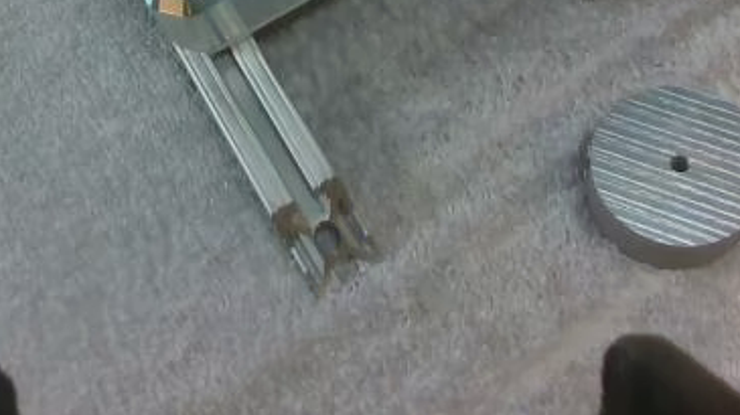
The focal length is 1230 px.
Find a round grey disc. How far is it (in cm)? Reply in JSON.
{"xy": [676, 156], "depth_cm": 36.3}
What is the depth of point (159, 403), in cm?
39.2
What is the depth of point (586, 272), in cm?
38.2
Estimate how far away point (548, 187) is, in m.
0.394
